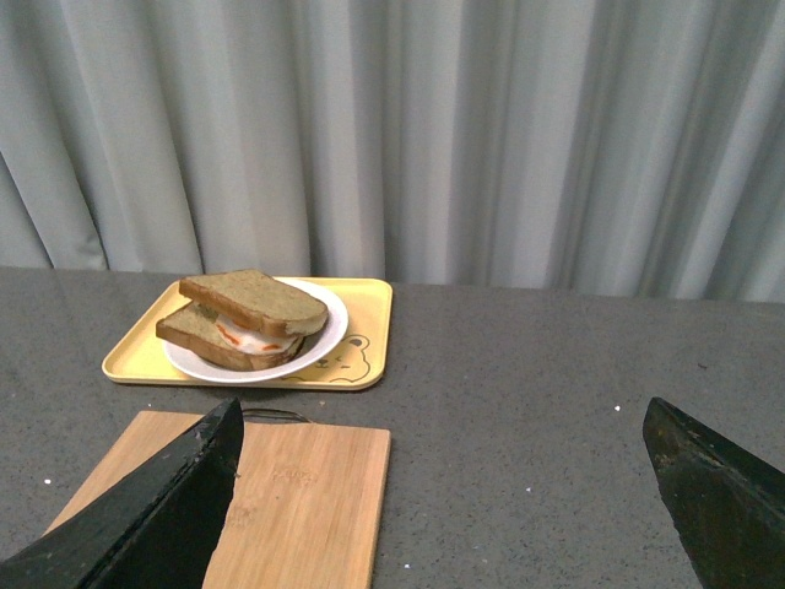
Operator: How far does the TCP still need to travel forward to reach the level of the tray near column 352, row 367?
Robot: The tray near column 352, row 367 is 35.7 cm ahead.
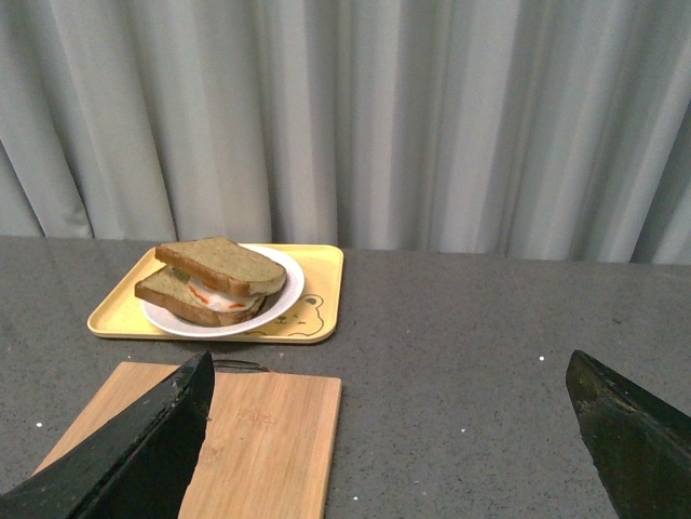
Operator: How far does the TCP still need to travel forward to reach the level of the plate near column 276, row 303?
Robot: The plate near column 276, row 303 is 36.3 cm ahead.
